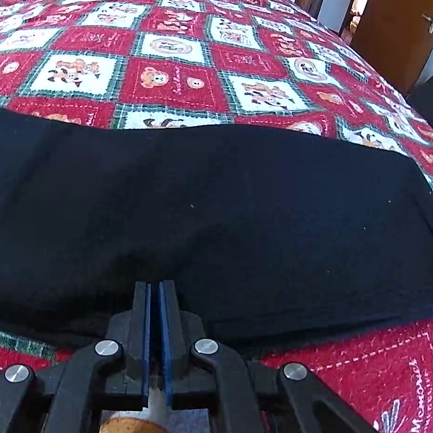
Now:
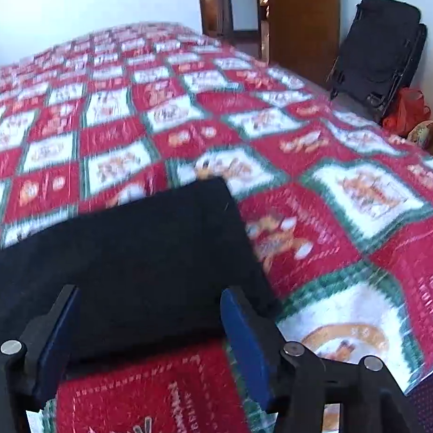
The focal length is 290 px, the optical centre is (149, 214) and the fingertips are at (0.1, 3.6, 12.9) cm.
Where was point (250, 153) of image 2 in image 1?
[401, 147]
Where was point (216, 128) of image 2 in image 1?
[360, 106]
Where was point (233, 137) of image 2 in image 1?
[381, 123]
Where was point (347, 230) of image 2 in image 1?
out of view
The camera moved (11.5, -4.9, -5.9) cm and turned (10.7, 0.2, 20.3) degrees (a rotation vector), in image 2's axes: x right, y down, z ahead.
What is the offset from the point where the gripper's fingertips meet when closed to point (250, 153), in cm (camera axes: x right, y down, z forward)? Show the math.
Same point in image 1: (401, 147)
Lens distortion: too large to triangulate
Depth by eye ≈ 27.0 cm
Right of the camera ≈ 9.9 cm
Down from the camera ≈ -6.0 cm
Offset = (right, down, depth) - fingertips = (9.9, -6.0, 27.0) - (0.1, 3.6, 12.9) = (9.8, -9.6, 14.1) cm
Between the fingers? no
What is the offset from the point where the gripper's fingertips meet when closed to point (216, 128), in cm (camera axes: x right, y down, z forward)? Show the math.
Same point in image 1: (360, 106)
Lens distortion: too large to triangulate
Depth by eye ≈ 34.3 cm
Right of the camera ≈ 8.3 cm
Down from the camera ≈ -10.7 cm
Offset = (right, down, depth) - fingertips = (8.3, -10.7, 34.3) - (0.1, 3.6, 12.9) = (8.2, -14.3, 21.4) cm
Between the fingers? no
